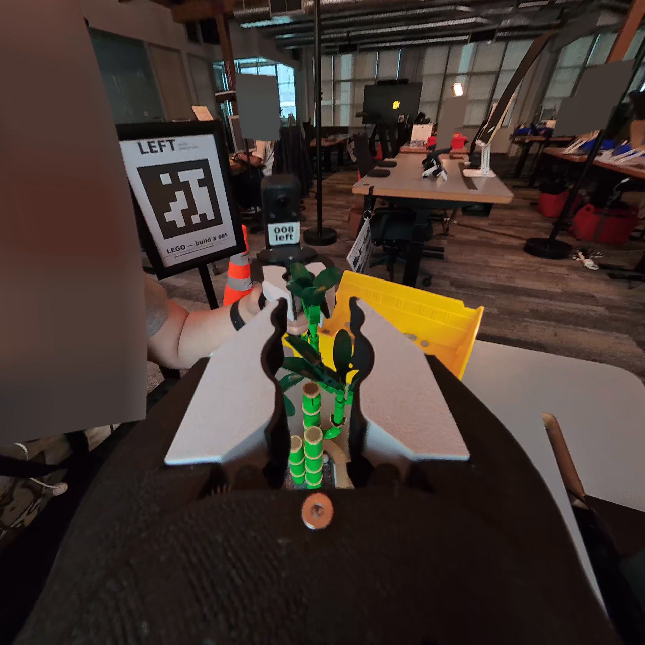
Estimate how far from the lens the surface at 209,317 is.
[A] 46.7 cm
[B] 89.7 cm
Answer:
A
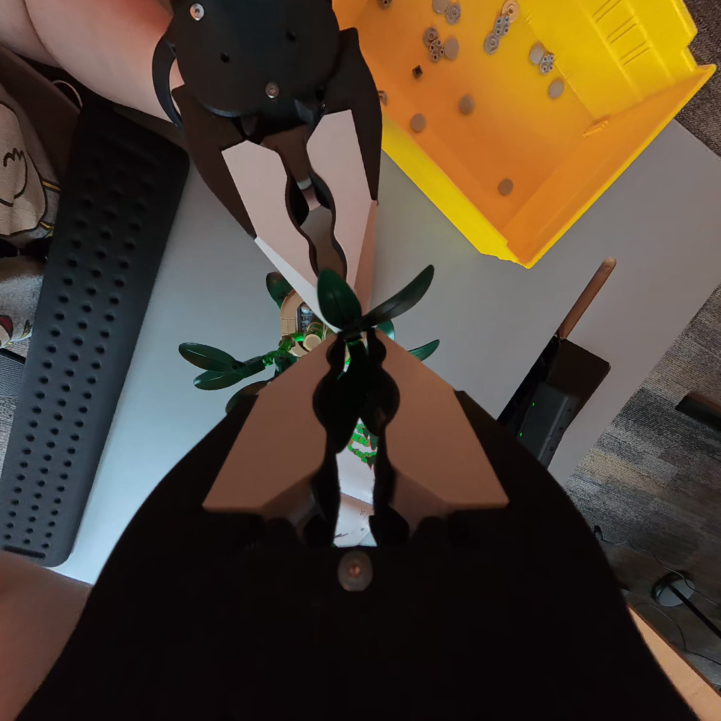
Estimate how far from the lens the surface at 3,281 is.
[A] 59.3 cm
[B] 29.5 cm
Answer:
B
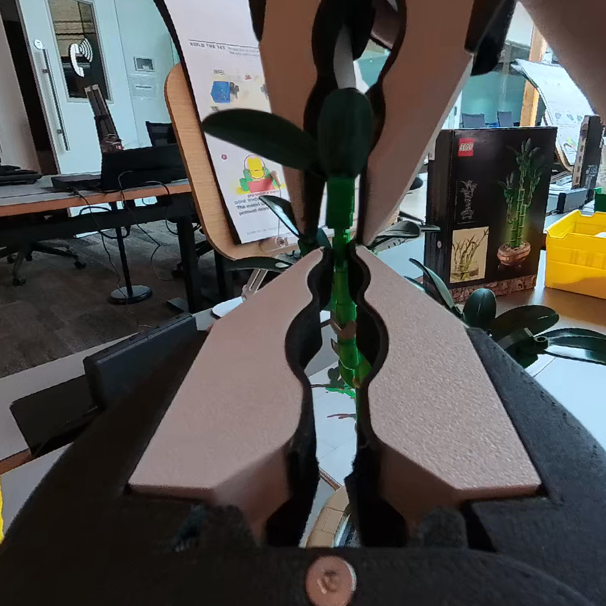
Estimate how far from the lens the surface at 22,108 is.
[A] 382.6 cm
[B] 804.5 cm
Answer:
A
